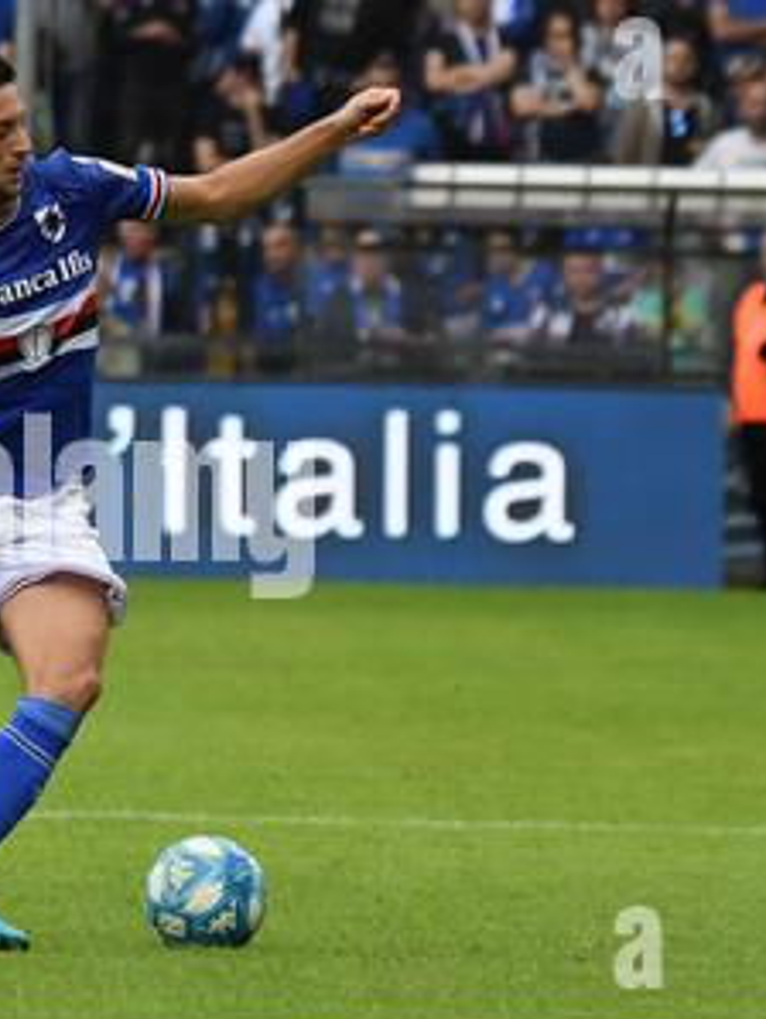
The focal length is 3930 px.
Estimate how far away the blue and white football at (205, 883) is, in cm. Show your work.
Edges: (144, 890), (266, 890)
Actual size: about 28.7 cm
Size in pixels = 266 - 144 = 122 px
Distance = focal length * actual size / size in pixels = 3930 * 28.7 / 122 = 924.5 cm
